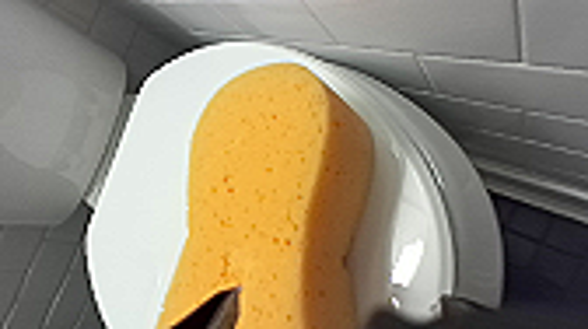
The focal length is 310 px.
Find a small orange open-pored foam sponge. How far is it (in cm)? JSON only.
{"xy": [281, 159], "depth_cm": 17.4}
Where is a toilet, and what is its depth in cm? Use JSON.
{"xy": [425, 257], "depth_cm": 17.7}
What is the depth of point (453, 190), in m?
0.203
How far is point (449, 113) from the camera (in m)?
0.351
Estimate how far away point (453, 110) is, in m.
0.338
